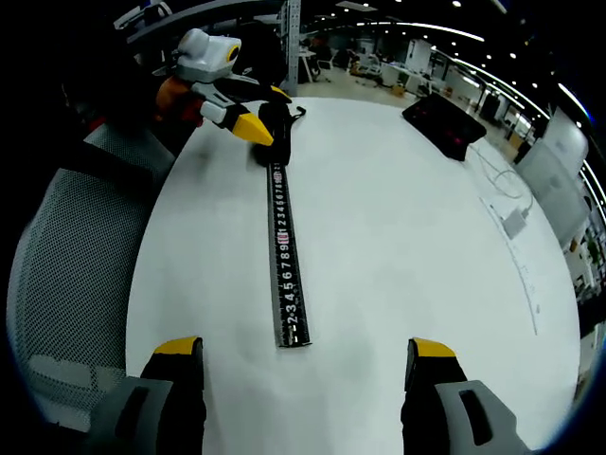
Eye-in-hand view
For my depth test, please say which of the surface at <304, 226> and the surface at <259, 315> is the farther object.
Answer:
Looks like the surface at <304, 226>.
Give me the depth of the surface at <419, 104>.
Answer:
Estimated at 16.3 inches.
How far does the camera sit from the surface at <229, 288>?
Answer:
About 6.8 inches from the camera.
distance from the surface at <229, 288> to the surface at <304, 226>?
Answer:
Approximately 3.9 inches.
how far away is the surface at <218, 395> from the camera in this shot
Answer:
Looks like 4.7 inches.
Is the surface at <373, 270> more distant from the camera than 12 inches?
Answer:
No.
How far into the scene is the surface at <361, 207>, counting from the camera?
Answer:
It's 9.2 inches away.
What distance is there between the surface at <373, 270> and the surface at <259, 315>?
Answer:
They're about 4.5 inches apart.
